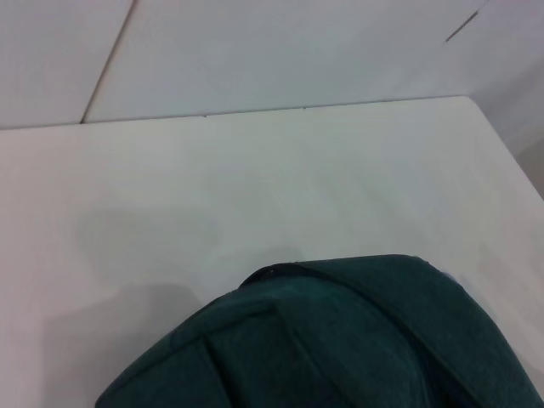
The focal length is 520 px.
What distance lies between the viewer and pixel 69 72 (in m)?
0.339

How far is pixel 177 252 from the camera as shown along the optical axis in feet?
1.266

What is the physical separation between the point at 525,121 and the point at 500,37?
625 millimetres

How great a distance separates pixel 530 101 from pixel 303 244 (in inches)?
30.58

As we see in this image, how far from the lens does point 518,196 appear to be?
0.723 m

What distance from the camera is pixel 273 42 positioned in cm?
41.6

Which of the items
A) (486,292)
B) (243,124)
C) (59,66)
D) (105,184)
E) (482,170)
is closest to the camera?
(59,66)

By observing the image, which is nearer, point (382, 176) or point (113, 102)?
point (113, 102)

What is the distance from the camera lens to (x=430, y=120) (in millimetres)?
694

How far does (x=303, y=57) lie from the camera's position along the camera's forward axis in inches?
18.11

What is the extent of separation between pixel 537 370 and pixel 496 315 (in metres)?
0.069

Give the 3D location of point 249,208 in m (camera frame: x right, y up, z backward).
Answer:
(-0.015, -0.002, -0.446)

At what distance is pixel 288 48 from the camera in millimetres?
435

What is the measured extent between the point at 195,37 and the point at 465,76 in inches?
18.57

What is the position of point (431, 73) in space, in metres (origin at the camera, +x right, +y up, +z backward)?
(0.201, 0.163, -0.638)

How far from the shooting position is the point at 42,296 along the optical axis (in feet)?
1.049

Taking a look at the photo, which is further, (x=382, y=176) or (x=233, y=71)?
(x=382, y=176)

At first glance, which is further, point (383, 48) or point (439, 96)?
point (439, 96)

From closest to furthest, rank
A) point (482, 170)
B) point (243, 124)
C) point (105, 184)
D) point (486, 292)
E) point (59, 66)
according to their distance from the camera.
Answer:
1. point (59, 66)
2. point (105, 184)
3. point (243, 124)
4. point (486, 292)
5. point (482, 170)

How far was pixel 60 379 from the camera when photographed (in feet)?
0.993

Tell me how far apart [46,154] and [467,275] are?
43.8 cm

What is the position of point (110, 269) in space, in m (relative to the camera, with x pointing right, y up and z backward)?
(-0.106, -0.043, -0.352)

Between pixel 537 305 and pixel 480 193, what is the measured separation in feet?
0.498
